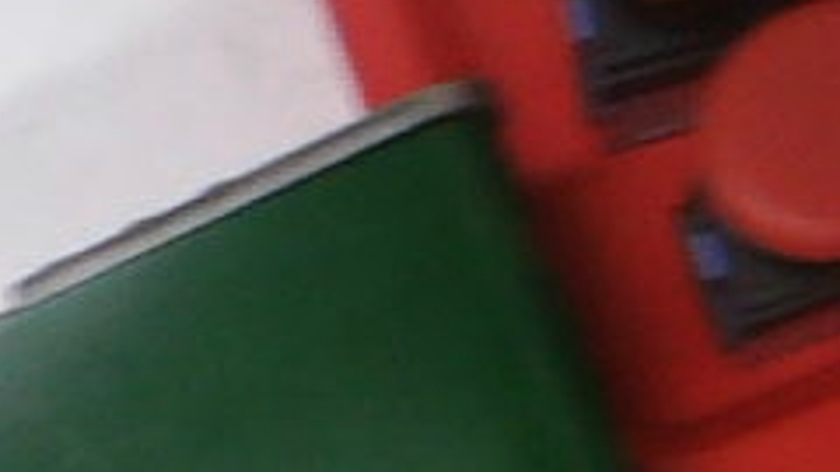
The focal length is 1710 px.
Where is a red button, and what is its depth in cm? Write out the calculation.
Pixel: (831, 131)
Endpoints: (833, 1), (833, 260)
Span in pixels = 260 - 1 = 259 px
Actual span ≈ 3.6 cm
Distance = focal length · actual span / span in pixels = 1710 · 3.6 / 259 = 23.8 cm
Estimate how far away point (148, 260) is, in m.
0.260
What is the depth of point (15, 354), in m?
0.261
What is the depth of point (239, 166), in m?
0.337
